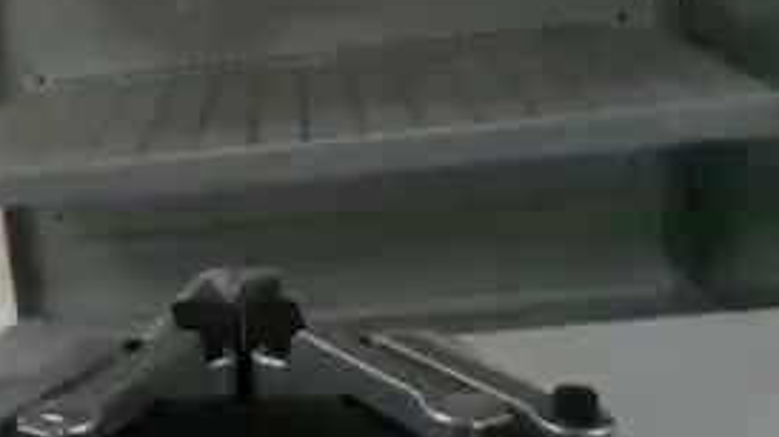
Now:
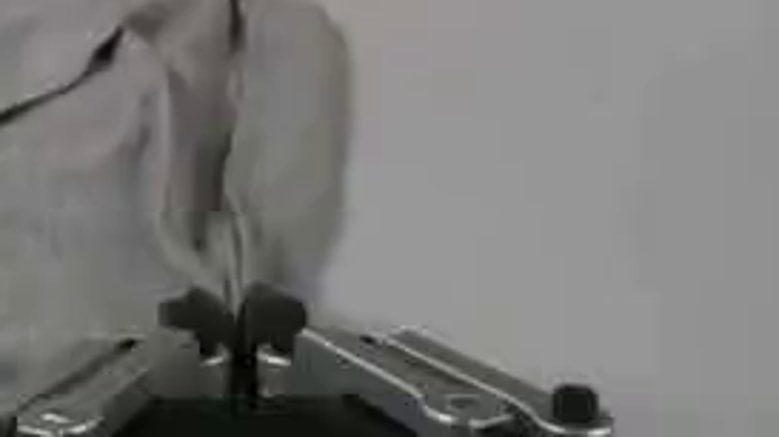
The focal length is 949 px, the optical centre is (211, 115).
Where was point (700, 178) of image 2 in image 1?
out of view
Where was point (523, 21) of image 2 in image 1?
out of view
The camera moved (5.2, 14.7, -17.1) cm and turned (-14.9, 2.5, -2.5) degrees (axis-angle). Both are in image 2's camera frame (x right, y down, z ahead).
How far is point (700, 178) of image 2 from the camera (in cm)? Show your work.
Same point in image 1: out of view, so can't triangulate
Depth by eye ≈ 27.4 cm
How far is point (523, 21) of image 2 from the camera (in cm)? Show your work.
Same point in image 1: out of view, so can't triangulate
Depth by eye ≈ 37.8 cm
